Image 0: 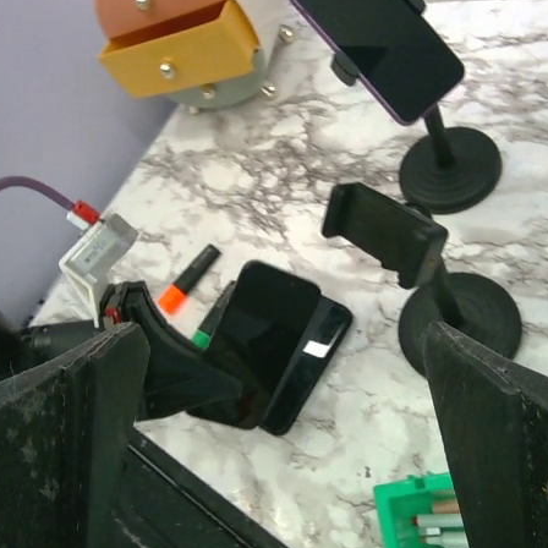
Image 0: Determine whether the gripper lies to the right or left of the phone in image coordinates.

left

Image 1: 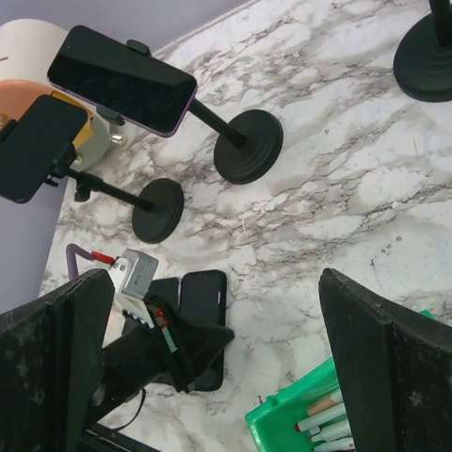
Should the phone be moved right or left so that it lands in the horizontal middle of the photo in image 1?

right

